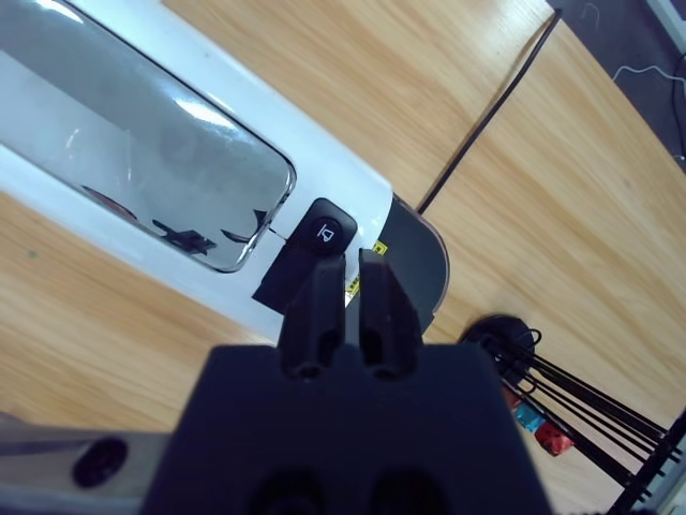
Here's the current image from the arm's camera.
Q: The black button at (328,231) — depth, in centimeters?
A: 12
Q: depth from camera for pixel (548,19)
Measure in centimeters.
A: 34
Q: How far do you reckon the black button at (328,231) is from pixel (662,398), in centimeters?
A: 68
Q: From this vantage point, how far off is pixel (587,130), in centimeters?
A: 38
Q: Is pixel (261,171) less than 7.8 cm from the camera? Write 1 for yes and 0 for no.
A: 0
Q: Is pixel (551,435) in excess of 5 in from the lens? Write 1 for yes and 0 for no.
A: 1
